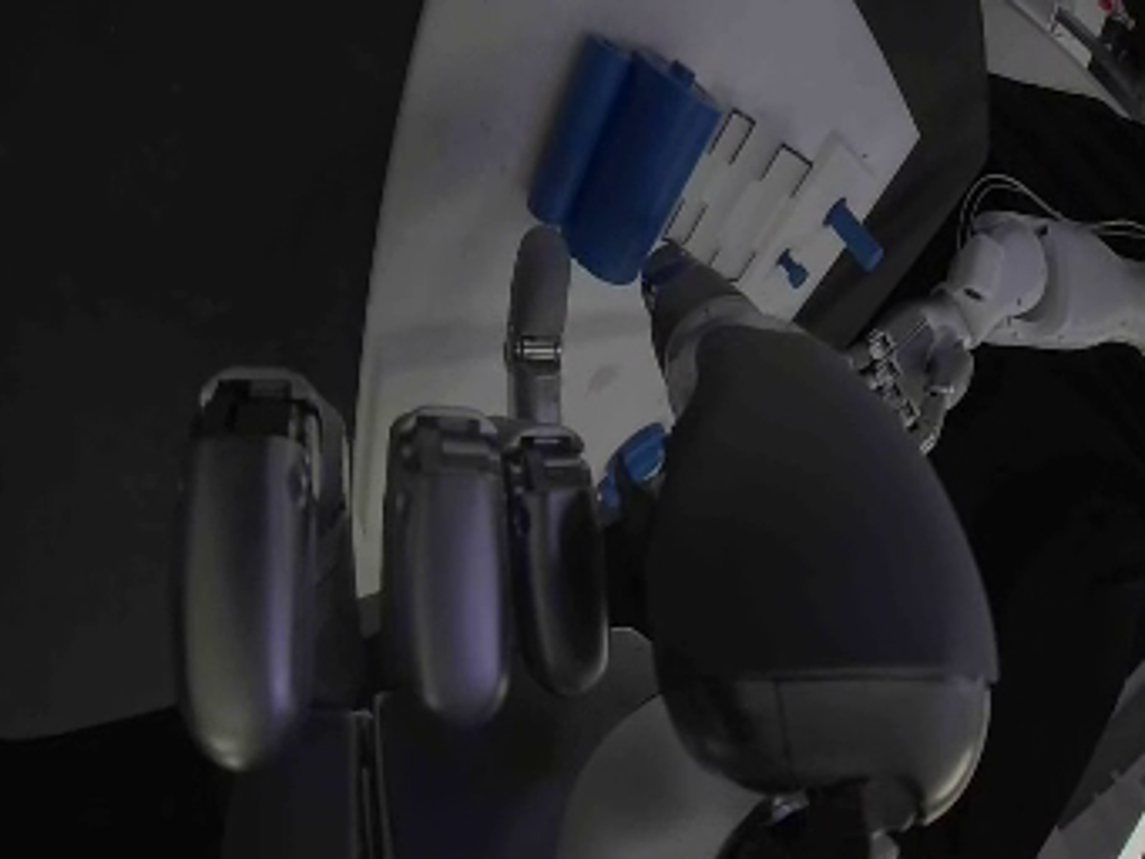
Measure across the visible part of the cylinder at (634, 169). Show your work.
Real size ≈ 4.1 cm
Edges: (553, 127), (681, 194)
Size in pixels = √((681 - 553)² + (194 - 127)²) = 144 px
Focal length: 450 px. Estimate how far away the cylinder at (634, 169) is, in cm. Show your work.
Depth = focal length · real size / size in pixels = 450 · 4.1 / 144 = 12.8 cm
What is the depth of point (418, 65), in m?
0.096
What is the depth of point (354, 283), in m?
0.127
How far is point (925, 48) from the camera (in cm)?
21.9
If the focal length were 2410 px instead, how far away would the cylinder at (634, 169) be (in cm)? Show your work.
Depth = focal length · real size / size in pixels = 2410 · 4.1 / 144 = 68.6 cm
